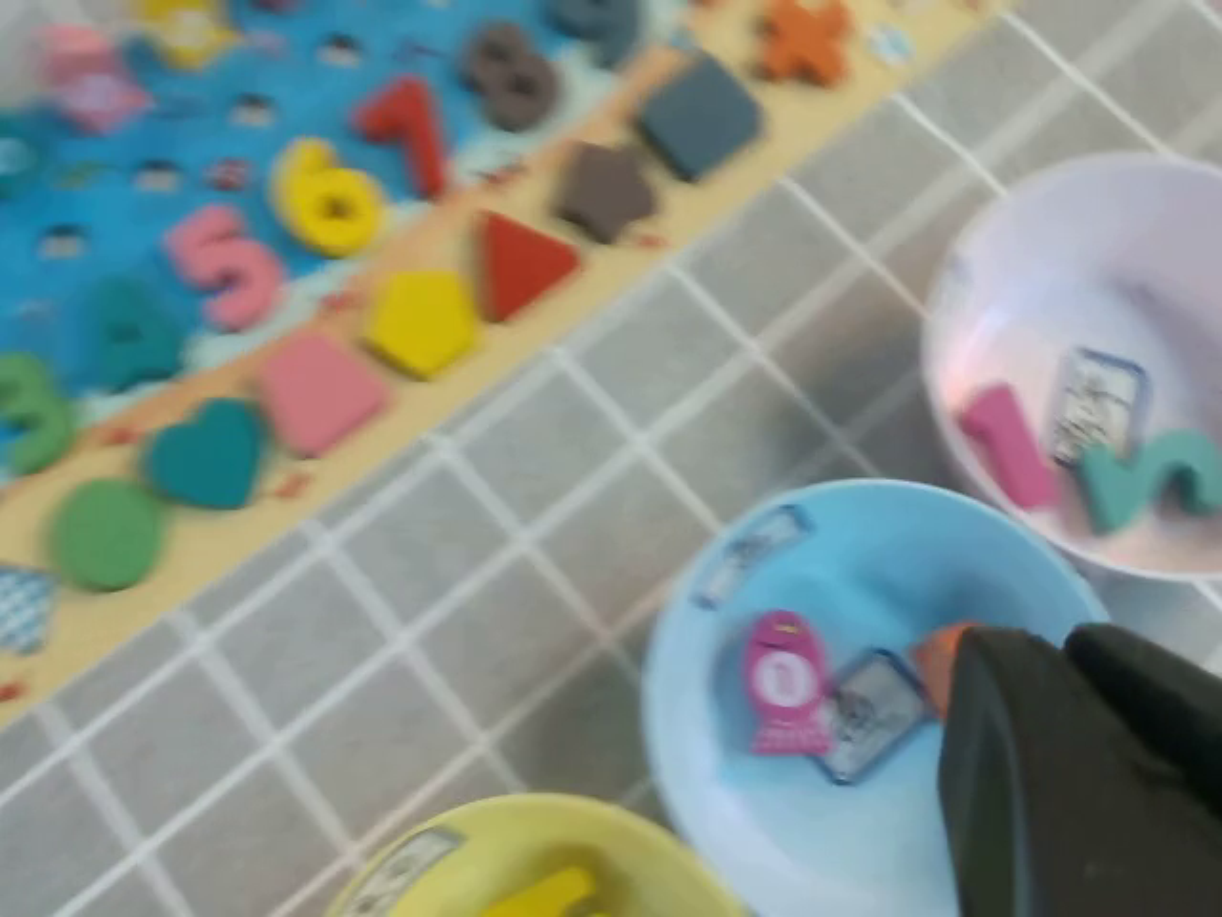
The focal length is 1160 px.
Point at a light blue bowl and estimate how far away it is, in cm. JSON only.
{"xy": [841, 572], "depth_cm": 33.7}
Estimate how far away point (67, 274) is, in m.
0.404
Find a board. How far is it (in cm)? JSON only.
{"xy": [413, 241], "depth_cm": 39.6}
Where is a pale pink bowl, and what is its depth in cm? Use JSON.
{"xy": [1070, 249], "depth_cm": 36.0}
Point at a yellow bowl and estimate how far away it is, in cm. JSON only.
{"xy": [535, 860], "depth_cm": 31.9}
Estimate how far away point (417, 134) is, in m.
0.403
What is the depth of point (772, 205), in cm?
38.3
